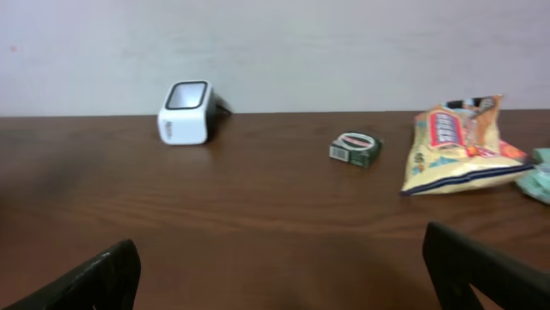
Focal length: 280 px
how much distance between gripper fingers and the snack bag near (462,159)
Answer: The snack bag near (462,159) is 33.9 centimeters away.
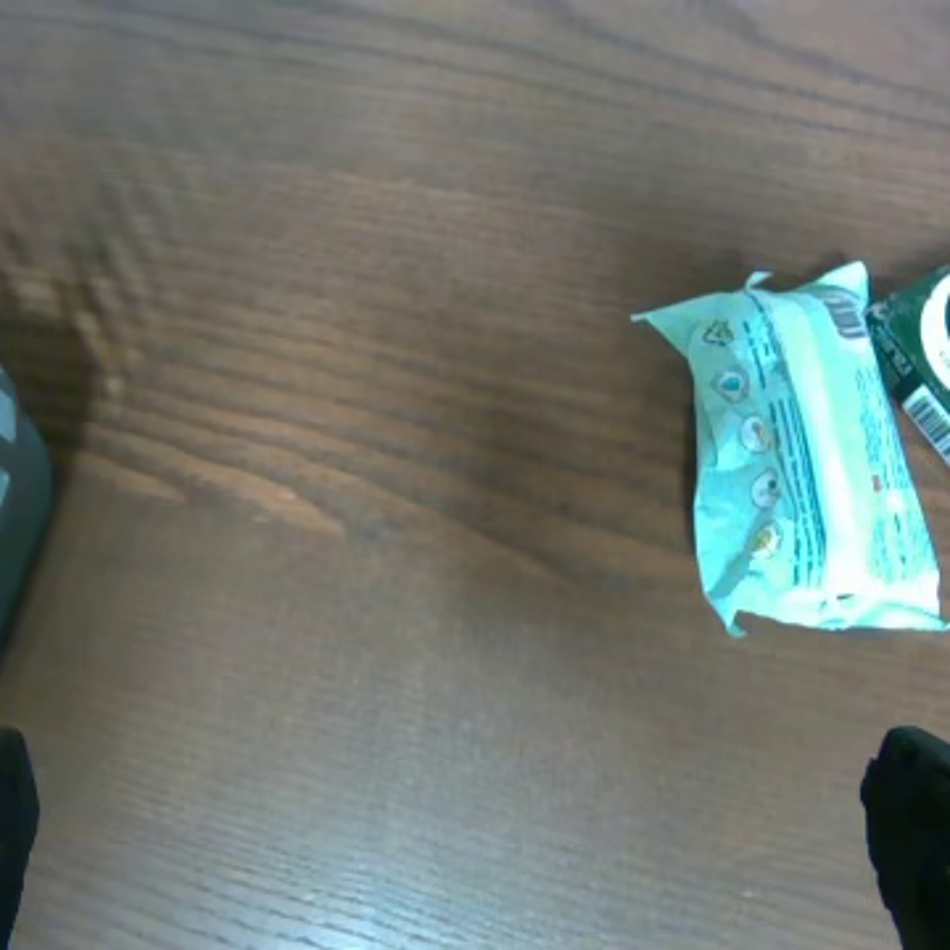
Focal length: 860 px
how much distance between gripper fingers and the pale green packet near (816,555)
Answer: The pale green packet near (816,555) is 18.7 centimeters away.
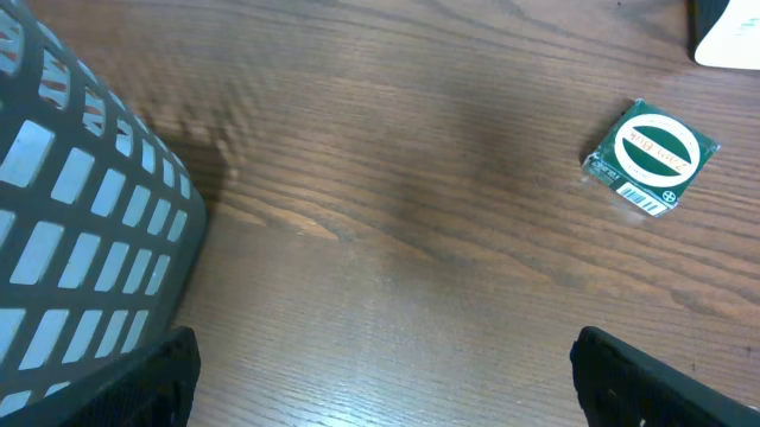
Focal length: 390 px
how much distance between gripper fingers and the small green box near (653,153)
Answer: The small green box near (653,153) is 27.6 centimeters away.
